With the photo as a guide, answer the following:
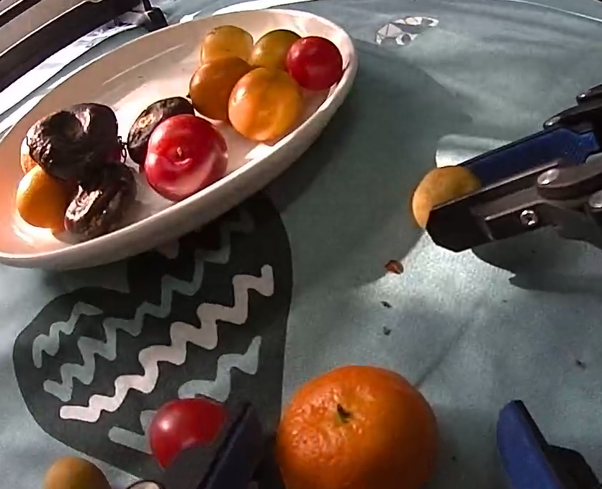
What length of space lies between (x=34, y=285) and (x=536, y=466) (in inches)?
9.21

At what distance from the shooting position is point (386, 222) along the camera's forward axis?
0.605 ft

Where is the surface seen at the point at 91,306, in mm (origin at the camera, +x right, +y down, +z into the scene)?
(-98, 26, 188)

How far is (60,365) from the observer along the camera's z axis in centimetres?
17.1

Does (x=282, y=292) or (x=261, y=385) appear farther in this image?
(x=282, y=292)

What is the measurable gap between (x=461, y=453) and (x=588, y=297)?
0.259 feet

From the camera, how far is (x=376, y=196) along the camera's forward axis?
7.65 inches

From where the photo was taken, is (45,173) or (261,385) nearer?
(261,385)

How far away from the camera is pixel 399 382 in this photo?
0.362 feet

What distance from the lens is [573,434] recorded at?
0.361 ft

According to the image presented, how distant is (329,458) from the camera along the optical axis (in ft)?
0.32

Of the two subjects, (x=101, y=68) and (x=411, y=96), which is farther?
(x=101, y=68)

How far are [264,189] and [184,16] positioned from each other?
1.141 ft

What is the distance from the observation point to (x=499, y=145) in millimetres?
198

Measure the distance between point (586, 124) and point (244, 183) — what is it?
0.13m

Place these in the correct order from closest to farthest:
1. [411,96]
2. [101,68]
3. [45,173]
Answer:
[45,173] < [411,96] < [101,68]

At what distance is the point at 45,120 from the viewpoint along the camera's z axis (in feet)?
0.63

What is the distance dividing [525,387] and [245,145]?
0.18m

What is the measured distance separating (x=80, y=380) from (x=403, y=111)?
0.21m

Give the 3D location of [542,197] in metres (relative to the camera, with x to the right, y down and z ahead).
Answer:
(0.062, -0.014, 0.103)

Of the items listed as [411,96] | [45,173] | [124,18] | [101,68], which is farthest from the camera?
[124,18]

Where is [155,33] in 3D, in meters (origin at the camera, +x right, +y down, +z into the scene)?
(-0.129, -0.179, 0.333)

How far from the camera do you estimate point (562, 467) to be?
0.07 m
